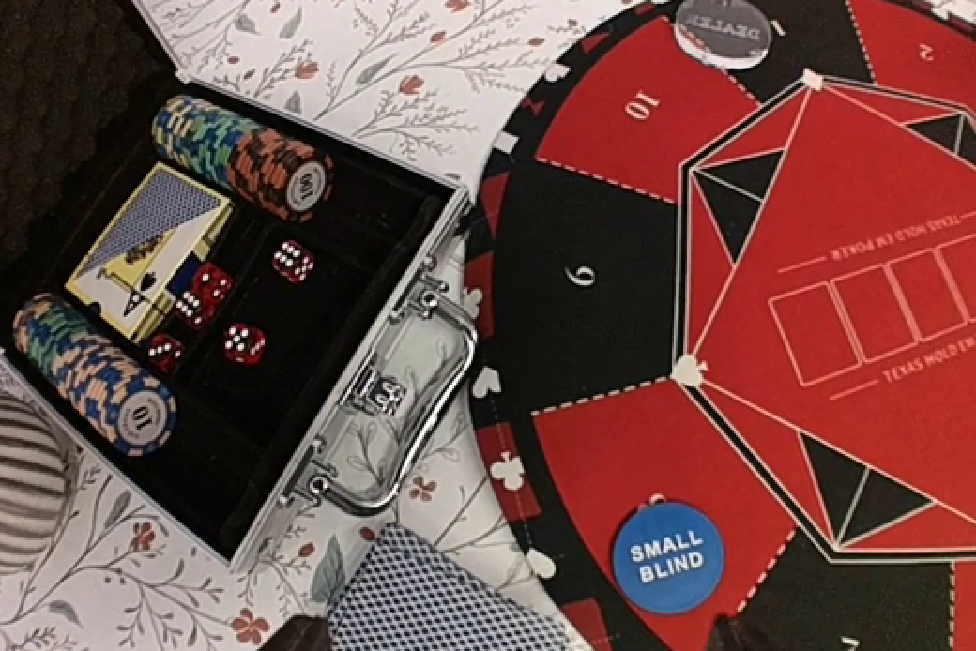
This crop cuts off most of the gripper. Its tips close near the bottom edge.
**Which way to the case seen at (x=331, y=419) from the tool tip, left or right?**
left

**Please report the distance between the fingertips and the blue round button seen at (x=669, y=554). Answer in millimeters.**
181 mm

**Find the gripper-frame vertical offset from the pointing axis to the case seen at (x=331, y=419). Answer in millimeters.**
down 63 mm

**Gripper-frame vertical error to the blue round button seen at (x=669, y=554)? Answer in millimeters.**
down 111 mm

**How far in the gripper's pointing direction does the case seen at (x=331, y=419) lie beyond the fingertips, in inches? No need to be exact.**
6 in

